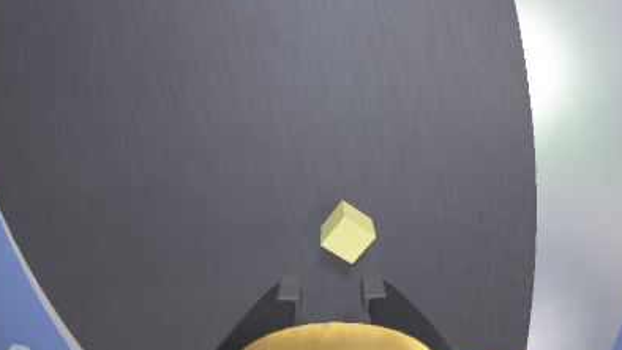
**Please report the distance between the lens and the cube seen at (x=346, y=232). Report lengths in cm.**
The camera is 17.4 centimetres from the cube seen at (x=346, y=232).

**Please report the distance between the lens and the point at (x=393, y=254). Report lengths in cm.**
The camera is 20.1 centimetres from the point at (x=393, y=254).

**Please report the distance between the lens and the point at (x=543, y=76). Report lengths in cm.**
The camera is 16.2 centimetres from the point at (x=543, y=76).

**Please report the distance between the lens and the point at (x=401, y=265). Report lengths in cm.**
The camera is 20.4 centimetres from the point at (x=401, y=265).

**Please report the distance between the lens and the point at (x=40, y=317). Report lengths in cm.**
The camera is 144.0 centimetres from the point at (x=40, y=317).

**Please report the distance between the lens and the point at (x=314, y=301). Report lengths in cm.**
The camera is 21.4 centimetres from the point at (x=314, y=301).

